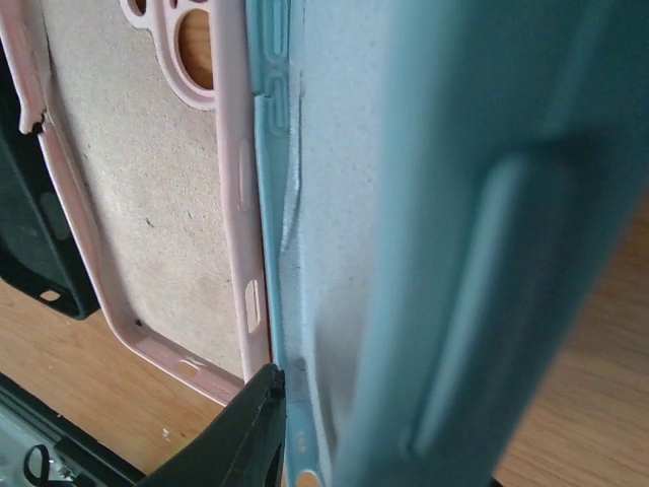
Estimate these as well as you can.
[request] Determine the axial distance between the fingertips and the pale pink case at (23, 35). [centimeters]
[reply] It's 5.2 centimeters.
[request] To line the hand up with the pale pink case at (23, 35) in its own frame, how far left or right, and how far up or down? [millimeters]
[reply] Go 86 millimeters to the left and 73 millimeters up.
